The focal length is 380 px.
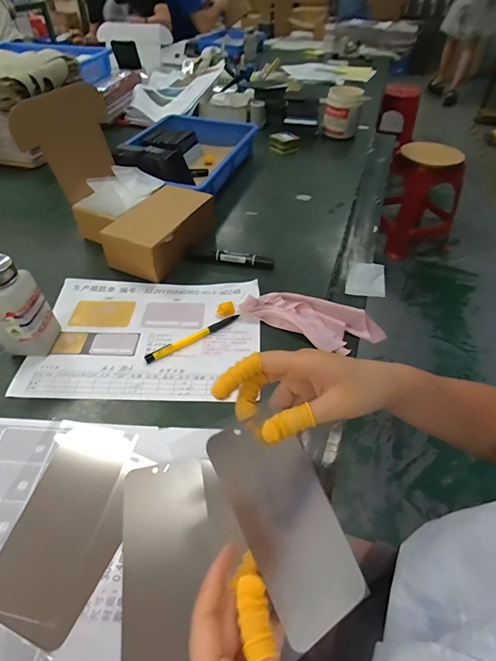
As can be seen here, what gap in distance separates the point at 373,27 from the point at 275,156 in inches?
50.41

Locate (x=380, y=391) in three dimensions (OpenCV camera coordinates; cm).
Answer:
(10.9, 5.0, 31.2)

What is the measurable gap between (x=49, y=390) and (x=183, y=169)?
1.623 ft

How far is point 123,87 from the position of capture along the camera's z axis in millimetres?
1065

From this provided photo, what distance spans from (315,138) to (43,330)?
0.823 metres

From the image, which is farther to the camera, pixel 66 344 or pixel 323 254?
pixel 323 254

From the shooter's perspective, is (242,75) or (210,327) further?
(242,75)

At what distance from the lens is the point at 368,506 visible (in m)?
1.086

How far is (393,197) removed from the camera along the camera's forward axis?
1.891m

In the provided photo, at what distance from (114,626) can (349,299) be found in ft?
1.587

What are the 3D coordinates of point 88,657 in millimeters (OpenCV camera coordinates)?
(-118, 243, 282)

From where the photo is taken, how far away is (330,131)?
3.252 ft

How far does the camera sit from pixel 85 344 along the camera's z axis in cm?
49.8

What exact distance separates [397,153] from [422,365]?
0.889m

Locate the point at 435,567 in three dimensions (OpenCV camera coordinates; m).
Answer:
(0.154, 0.195, 0.312)

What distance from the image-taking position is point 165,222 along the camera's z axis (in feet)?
1.973

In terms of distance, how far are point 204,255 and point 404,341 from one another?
105.3 cm

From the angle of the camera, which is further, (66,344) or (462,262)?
(462,262)

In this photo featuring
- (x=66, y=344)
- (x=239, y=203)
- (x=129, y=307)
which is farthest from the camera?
(x=239, y=203)

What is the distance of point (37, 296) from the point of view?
0.451m

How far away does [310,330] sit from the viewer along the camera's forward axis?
1.659 ft

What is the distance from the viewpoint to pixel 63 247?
0.631 metres

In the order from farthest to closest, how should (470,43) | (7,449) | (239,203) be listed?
(470,43)
(239,203)
(7,449)
